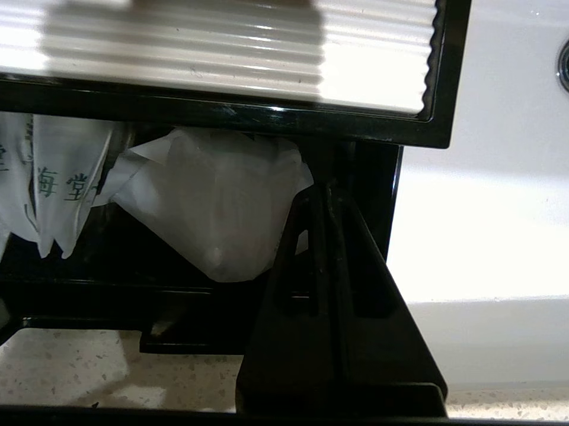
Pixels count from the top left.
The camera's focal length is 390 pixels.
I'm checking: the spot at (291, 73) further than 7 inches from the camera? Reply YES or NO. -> NO
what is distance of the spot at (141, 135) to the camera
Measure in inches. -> approximately 5.3 inches
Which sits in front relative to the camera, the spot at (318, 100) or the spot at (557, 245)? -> the spot at (318, 100)
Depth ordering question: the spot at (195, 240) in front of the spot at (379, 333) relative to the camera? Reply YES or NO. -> NO
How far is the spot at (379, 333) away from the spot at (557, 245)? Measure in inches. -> approximately 13.8 inches
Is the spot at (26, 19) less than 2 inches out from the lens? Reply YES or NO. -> NO
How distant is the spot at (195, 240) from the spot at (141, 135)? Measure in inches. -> approximately 1.6 inches
